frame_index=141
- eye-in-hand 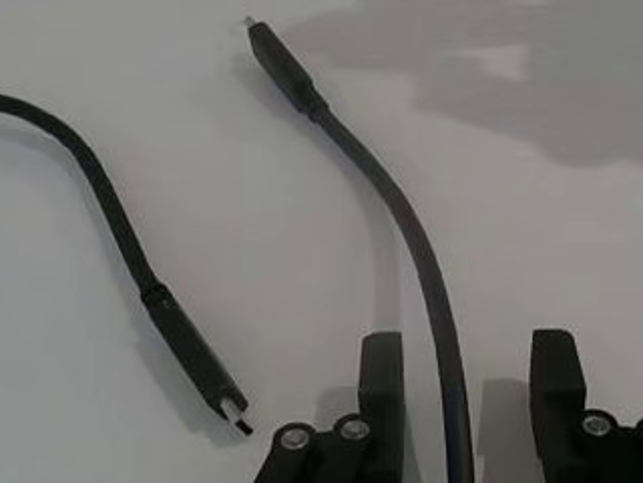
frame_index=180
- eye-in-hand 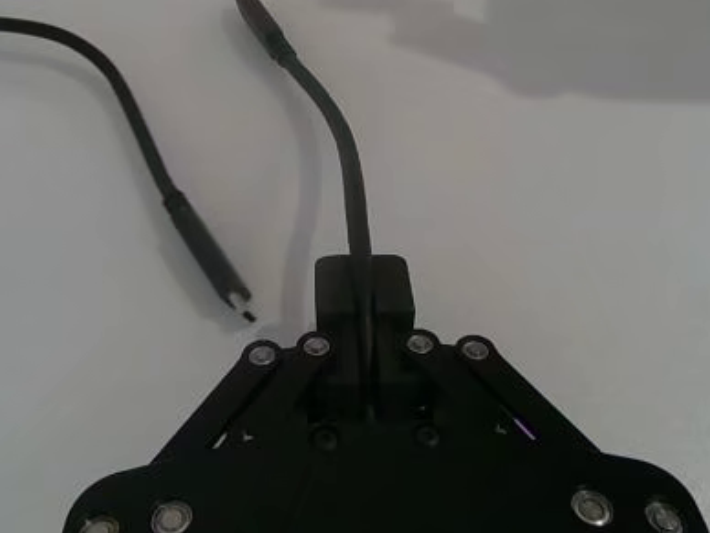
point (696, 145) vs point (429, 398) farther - Point (696, 145).
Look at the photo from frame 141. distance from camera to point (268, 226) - 212 millimeters.
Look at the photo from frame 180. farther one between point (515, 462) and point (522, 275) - Point (522, 275).
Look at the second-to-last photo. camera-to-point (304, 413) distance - 169 millimeters.
